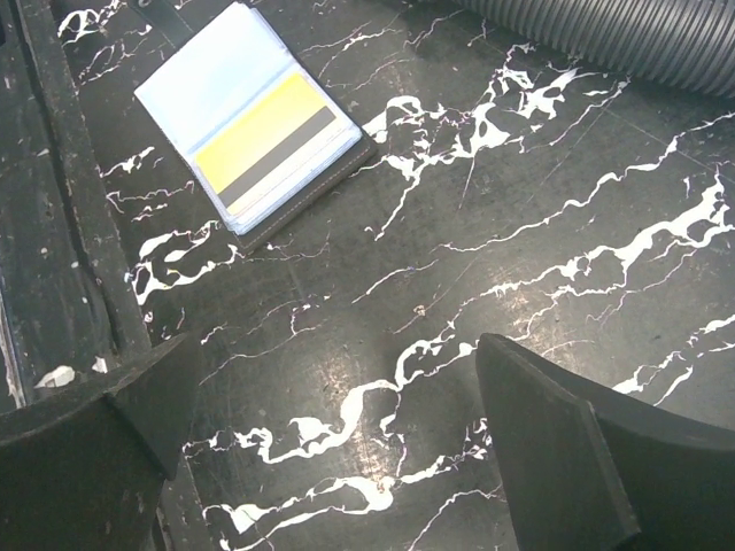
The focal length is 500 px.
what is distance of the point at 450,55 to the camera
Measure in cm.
30.4 centimeters.
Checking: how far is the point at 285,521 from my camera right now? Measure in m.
0.271 meters.
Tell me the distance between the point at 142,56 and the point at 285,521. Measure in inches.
12.9 inches.
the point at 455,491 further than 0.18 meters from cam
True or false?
True.
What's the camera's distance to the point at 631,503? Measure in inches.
2.8 inches.
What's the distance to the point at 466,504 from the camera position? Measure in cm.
25.5 centimeters.
